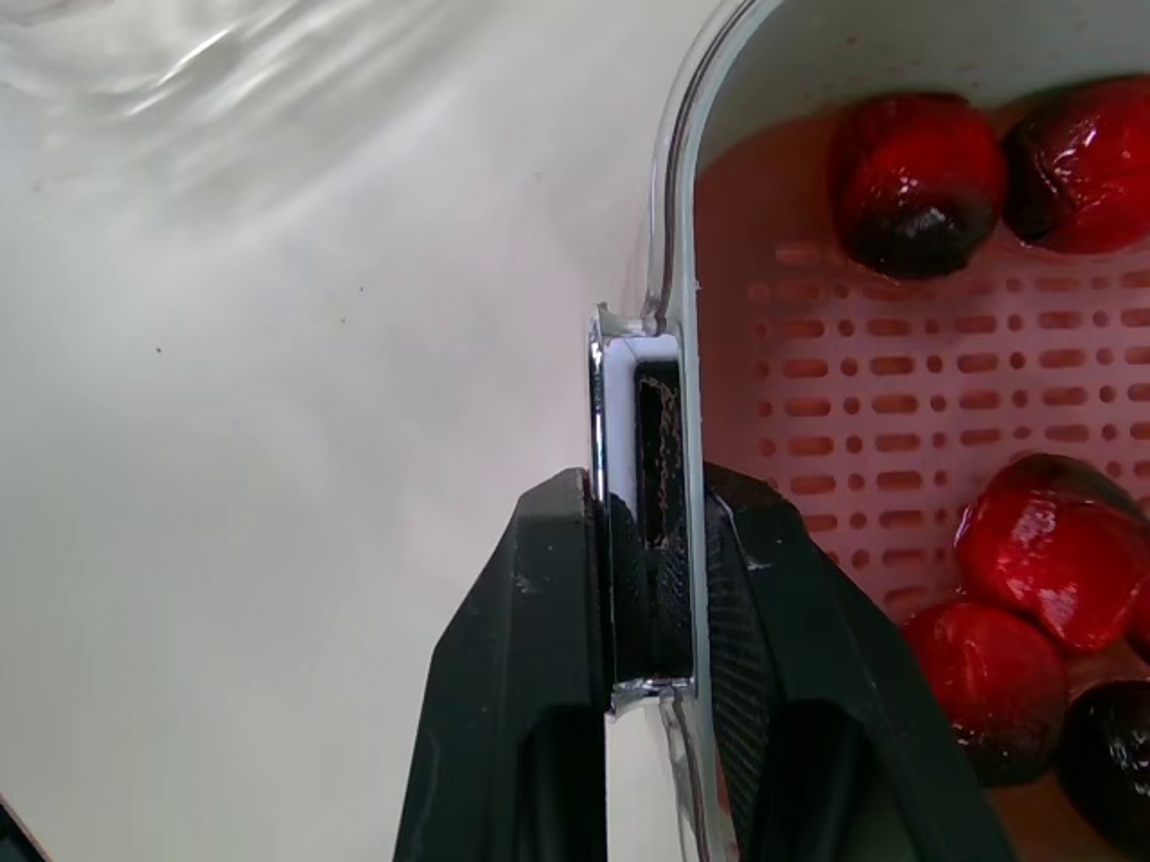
Q1. If a grasp were aimed at the exact centre of this view, on which side of the red cherry @ (917,169) would the gripper close, right or left?
A1. Left.

Q2. Which direction, left or right, must x grow across the image so that the dark cherry @ (1104,749) gets a smaller x than the red cherry @ (917,169)?
A2. Left.

Q3. Compared with the red cherry @ (917,169), does the dark cherry @ (1104,749) have more room between it and the photo's bottom edge?
A3. No.

